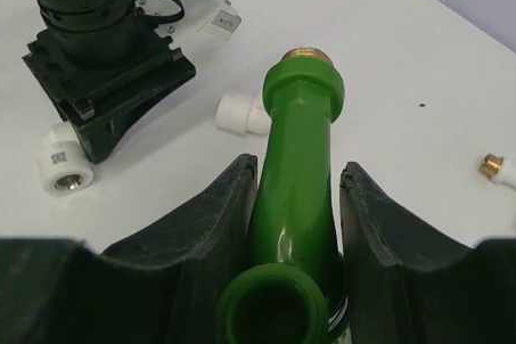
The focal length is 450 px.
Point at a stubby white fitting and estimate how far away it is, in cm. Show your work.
Location: (65, 166)
Edges: (47, 135), (75, 191)
Apparent size = √((75 − 47)² + (191 − 135)²) = 63 px
Physical size ≈ 5.1 cm
Distance = focal length × physical size ÷ apparent size = 450 × 5.1 ÷ 63 = 36.4 cm
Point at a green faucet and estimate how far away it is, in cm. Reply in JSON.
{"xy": [283, 329], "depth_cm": 8.6}
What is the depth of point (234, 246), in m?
0.104
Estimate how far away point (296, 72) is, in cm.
13.7
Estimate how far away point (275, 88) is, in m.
0.140
